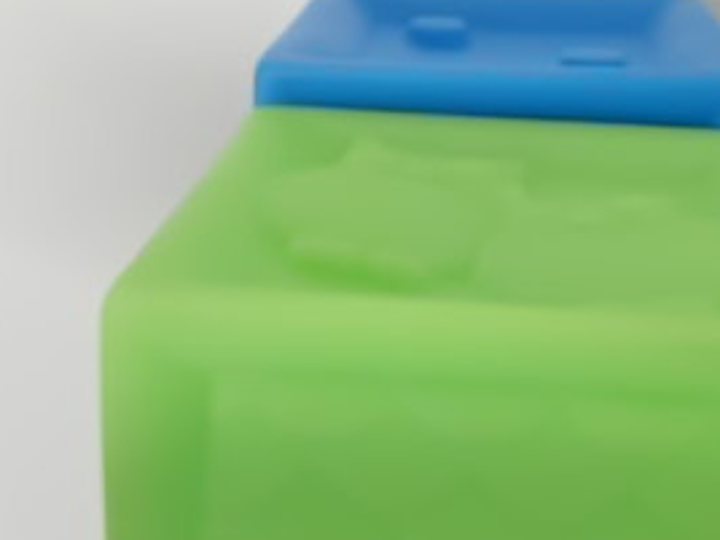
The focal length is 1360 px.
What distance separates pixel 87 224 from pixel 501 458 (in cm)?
12.4

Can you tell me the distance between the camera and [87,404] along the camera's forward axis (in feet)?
0.710

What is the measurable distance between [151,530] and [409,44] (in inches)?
2.91

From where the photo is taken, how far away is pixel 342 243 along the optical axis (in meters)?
0.105

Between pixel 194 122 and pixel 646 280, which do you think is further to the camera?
pixel 194 122

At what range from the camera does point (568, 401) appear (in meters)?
0.093

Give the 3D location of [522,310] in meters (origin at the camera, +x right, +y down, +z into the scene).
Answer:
(0.011, 0.003, 0.094)

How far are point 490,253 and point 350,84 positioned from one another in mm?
43

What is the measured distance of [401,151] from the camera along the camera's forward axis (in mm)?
127

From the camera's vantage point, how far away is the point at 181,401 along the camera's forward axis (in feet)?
0.313

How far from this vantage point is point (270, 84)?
5.57 inches

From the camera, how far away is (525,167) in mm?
124

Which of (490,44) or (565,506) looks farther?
(490,44)

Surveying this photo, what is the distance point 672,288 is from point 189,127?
114mm

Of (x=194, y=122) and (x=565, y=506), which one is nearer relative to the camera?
(x=565, y=506)

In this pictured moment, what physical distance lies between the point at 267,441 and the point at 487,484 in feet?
0.051

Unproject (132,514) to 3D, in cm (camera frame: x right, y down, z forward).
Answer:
(-1.5, 1.7, 9.8)

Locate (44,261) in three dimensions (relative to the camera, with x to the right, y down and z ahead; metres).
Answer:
(-0.046, -0.001, 0.209)

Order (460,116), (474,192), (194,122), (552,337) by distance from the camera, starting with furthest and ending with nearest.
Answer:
(194,122), (460,116), (474,192), (552,337)

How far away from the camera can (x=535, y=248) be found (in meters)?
0.105

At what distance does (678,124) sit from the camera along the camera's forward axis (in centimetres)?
13.9

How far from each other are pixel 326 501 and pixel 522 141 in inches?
1.92

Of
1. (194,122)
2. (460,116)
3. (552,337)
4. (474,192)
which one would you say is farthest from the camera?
(194,122)
